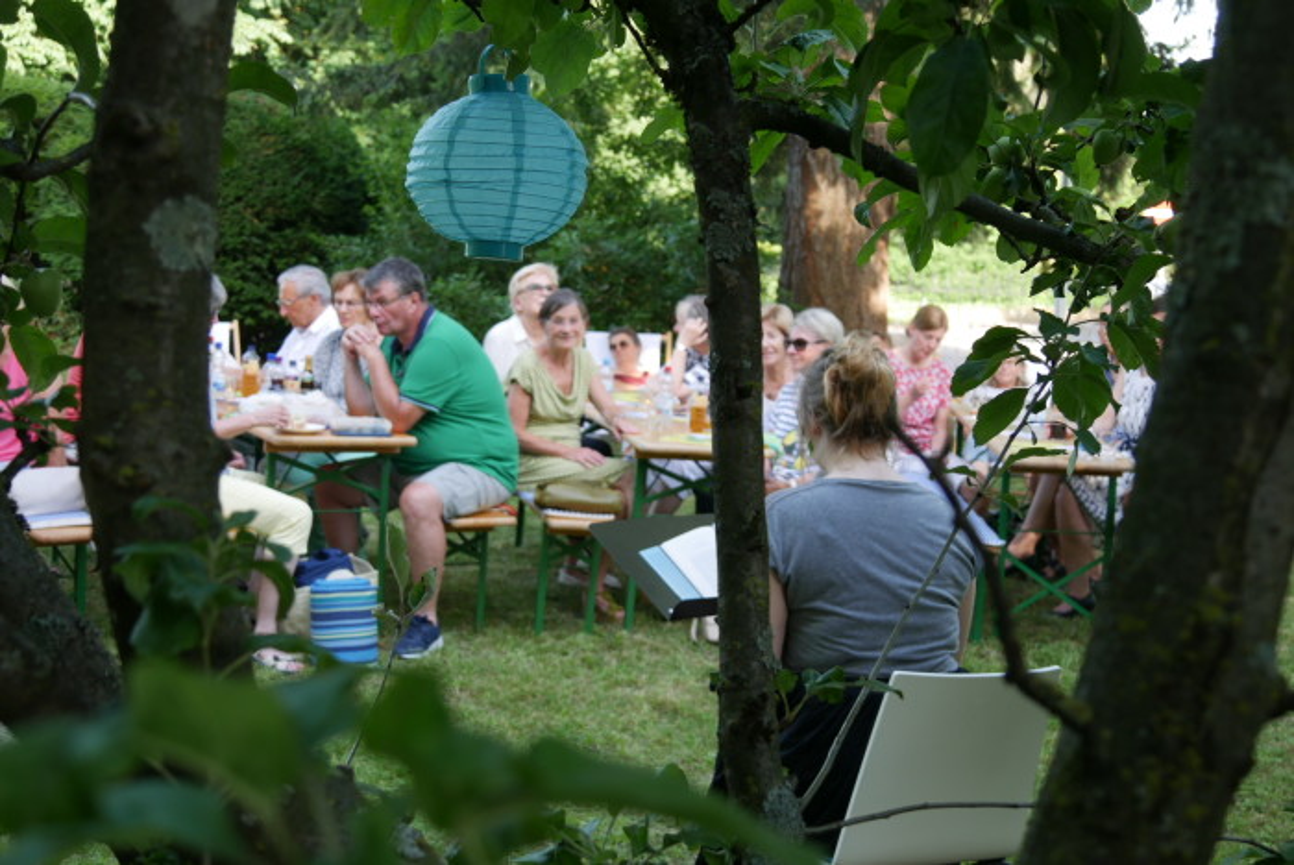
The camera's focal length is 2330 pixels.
width of the tree branch located at (x=908, y=182) (m)	0.04
the tree branch located at (x=908, y=182) distance from viewpoint (m)	4.01
